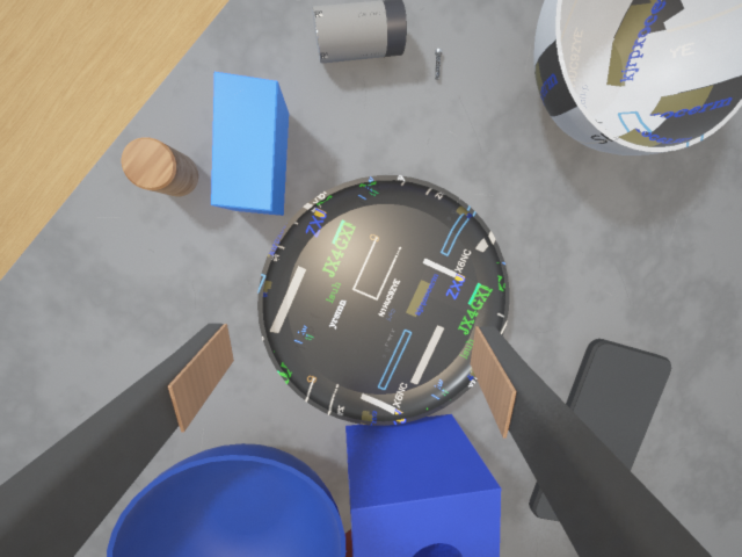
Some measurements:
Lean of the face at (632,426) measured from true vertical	90 deg
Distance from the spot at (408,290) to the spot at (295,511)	7.1 inches
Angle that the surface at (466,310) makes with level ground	0 deg
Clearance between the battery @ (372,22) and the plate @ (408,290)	2.7 inches
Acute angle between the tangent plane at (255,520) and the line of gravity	90 deg
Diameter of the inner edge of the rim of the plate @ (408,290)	6.3 inches
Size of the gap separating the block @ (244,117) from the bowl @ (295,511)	5.3 inches
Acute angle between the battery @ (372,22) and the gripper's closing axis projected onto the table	9 deg
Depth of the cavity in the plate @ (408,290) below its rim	0.5 inches
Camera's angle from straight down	11 deg
